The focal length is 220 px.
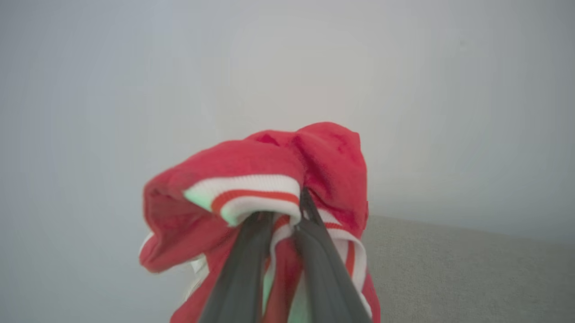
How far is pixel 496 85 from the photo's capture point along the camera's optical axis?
1.195ft

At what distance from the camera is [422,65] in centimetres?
39.2

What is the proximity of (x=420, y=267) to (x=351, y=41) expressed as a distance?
1.414 feet

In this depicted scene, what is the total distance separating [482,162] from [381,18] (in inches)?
14.15

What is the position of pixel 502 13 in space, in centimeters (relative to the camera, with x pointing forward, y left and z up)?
(31.2, -32.5, 21.2)

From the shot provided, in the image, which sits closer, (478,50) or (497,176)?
(478,50)

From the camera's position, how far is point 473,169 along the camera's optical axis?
0.462 metres

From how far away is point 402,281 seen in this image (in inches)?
14.92

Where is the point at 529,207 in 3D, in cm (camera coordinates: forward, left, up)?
(47.1, -55.0, -12.1)

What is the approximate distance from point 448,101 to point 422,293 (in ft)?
1.121

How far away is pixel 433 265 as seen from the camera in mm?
391

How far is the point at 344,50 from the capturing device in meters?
0.415

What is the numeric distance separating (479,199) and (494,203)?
0.035 metres

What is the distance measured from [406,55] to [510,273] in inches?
16.51

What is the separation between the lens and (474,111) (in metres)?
0.396

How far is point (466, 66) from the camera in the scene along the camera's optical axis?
0.368m

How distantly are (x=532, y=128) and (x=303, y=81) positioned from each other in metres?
0.439

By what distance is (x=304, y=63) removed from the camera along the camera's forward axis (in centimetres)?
44.7

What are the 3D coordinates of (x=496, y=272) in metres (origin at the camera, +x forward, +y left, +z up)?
(0.361, -0.362, -0.205)
